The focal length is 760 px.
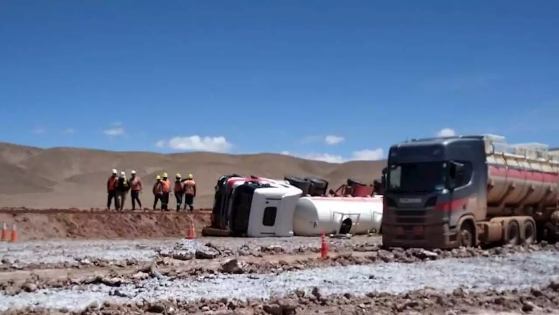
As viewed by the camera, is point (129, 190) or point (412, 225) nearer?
point (412, 225)

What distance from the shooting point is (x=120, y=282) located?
1387 cm

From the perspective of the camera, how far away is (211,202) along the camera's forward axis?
60250 millimetres

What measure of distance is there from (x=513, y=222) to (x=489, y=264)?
217 inches

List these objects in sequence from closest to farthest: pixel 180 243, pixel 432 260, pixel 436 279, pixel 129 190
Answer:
pixel 436 279, pixel 432 260, pixel 180 243, pixel 129 190

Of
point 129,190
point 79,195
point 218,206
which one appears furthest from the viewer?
point 79,195

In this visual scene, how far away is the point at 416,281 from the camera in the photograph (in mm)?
15023

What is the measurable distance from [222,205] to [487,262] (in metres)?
13.1

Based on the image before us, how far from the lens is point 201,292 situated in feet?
43.3

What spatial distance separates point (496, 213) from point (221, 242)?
28.9ft

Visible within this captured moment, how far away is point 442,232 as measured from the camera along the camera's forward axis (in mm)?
20016

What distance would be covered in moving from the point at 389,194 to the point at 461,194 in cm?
194

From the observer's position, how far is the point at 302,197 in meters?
28.4

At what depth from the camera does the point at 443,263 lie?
18.1m

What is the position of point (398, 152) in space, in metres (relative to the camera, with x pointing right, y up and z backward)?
(3.29, 0.15, -20.94)

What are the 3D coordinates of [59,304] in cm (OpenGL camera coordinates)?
(-346, -231, -1198)

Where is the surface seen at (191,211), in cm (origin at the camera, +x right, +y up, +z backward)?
(-406, -252, -3531)

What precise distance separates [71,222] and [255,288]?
1923 centimetres

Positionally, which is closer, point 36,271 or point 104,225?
point 36,271

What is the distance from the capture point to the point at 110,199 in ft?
113

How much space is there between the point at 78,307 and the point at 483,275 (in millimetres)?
8485

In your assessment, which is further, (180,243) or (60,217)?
(60,217)

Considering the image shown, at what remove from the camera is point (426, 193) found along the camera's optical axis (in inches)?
794
